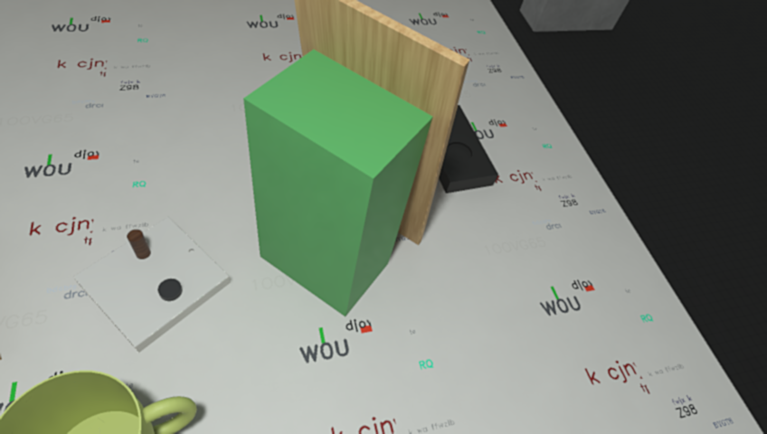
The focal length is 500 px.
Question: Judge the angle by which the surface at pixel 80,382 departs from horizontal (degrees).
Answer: roughly 88 deg

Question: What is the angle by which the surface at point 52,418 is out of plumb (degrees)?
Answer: roughly 6 deg

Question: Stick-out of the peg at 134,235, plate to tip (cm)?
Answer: roughly 3 centimeters

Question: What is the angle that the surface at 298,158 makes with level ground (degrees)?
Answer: roughly 90 deg

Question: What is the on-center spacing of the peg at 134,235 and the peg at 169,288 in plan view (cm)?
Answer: roughly 5 centimeters

